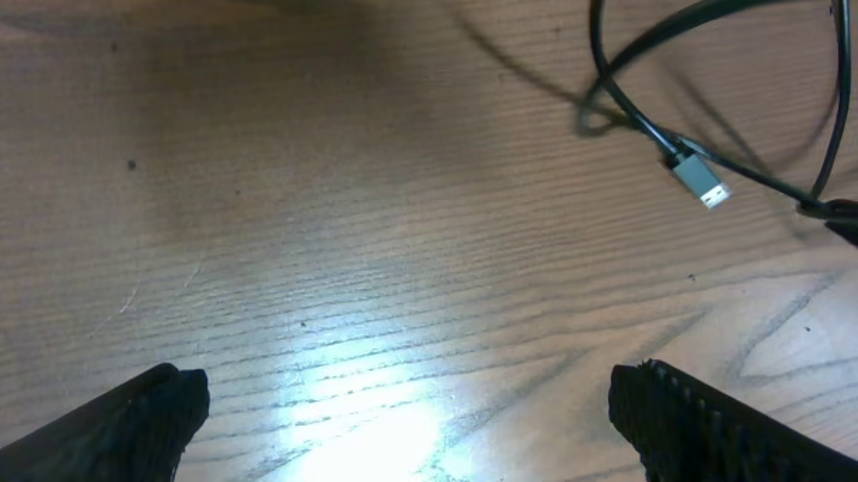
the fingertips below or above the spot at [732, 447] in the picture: above
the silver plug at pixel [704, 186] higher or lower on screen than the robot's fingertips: higher
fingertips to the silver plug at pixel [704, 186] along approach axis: 16.6 cm
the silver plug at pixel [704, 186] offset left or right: right 16.3 cm
